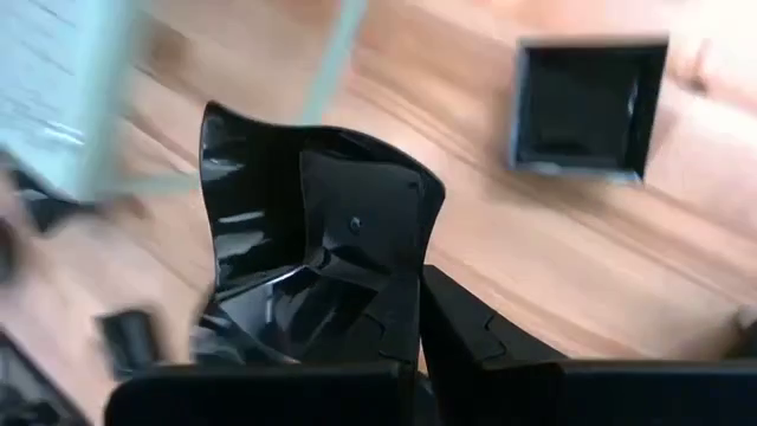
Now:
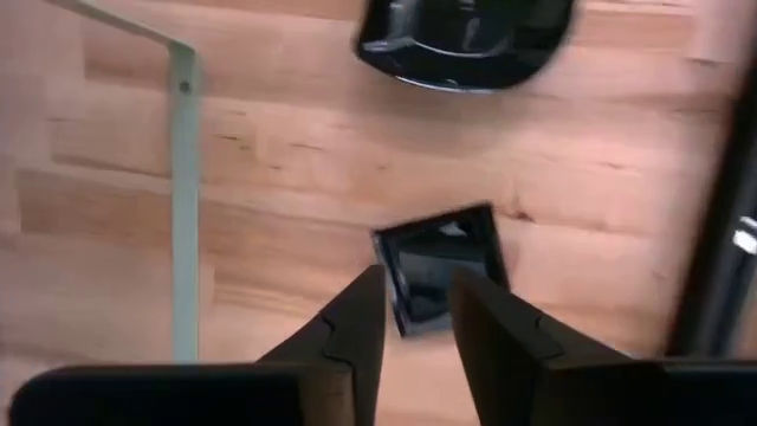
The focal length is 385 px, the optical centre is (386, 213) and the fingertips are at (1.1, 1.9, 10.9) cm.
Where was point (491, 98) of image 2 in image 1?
out of view
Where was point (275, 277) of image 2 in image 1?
[406, 81]
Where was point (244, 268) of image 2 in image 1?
[383, 64]
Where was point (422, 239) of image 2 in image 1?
[571, 73]
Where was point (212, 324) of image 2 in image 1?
[335, 107]
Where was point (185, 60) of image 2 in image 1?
out of view
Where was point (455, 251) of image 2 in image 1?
[602, 96]
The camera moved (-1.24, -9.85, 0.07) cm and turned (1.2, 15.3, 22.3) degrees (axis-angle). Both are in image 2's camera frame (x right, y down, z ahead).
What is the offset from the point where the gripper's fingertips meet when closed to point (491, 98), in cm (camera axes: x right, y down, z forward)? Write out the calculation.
Match in image 1: out of view, so can't triangulate
Depth by eye ≈ 19.5 cm
Right of the camera = (x - centre x) × depth / focal length = (491 - 386) × 19.5 / 385 = 5.3 cm
Down from the camera = (y - centre y) × depth / focal length = (98 - 213) × 19.5 / 385 = -5.8 cm
Offset = (right, down, depth) - fingertips = (5.3, -5.8, 19.5) - (1.1, 1.9, 10.9) = (4.2, -7.7, 8.6) cm
If I closed now, would that point be between the fingertips? no
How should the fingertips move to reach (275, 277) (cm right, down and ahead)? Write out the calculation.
Match in image 1: (406, 81)
Lens distortion: small
With the camera's turn undone = (406, 81) rotated by (-1.2, -15.3, -22.3) degrees = (252, 107)
Parallax in y = 107 - 277 = -170 px
Pixels from centre = 107 - 213 = -106 px
Depth = (focal length × move down - pixels from centre × move ahead) / parallax = (385 × (-9.85) - (-106) × 0.07) / (-170) = (-3792.25 - (-7.42)) / (-170) = -3784.83 / (-170) = 22.3 cm
Right of the camera = (x - centre x) × depth / focal length = (275 - 386) × 22.3 / 385 = -6.4 cm
Down from the camera = (y - centre y) × depth / focal length = (277 - 213) × 22.3 / 385 = 3.7 cm
Offset = (right, down, depth) - fingertips = (-6.4, 3.7, 22.3) - (1.1, 1.9, 10.9) = (-7.5, 1.8, 11.4) cm
If I closed now, would that point be between the fingertips? no
